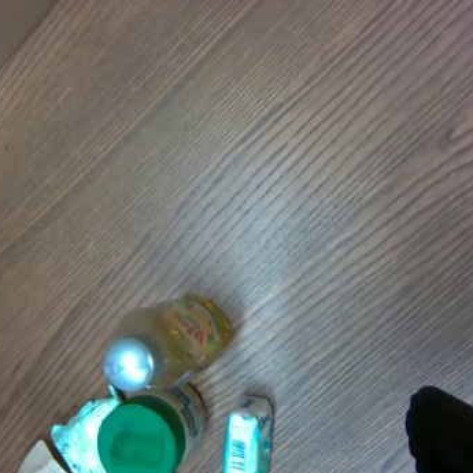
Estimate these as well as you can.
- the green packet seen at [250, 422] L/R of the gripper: Right.
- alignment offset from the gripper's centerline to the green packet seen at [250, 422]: Right 4.1 centimeters, down 19.7 centimeters.
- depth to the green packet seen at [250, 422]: 34.3 centimeters.
